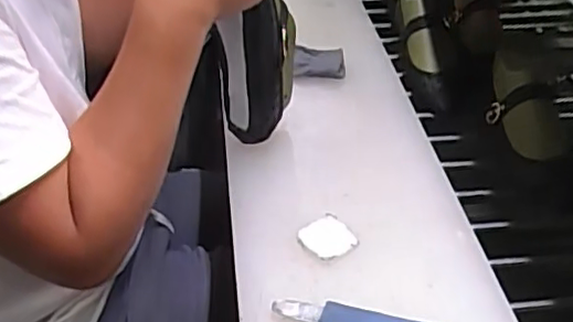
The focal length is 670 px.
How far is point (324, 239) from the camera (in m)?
0.672
